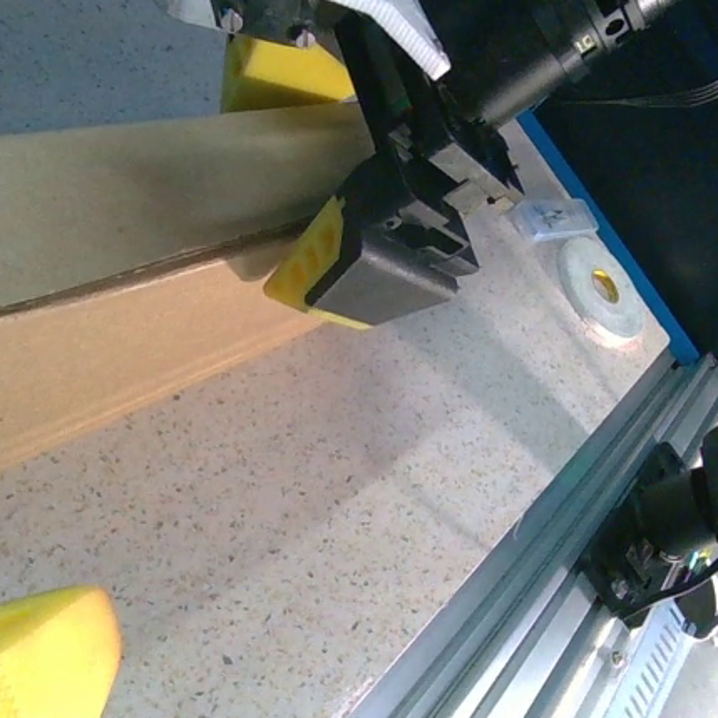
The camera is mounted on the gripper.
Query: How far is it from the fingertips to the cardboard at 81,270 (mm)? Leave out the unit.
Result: 142
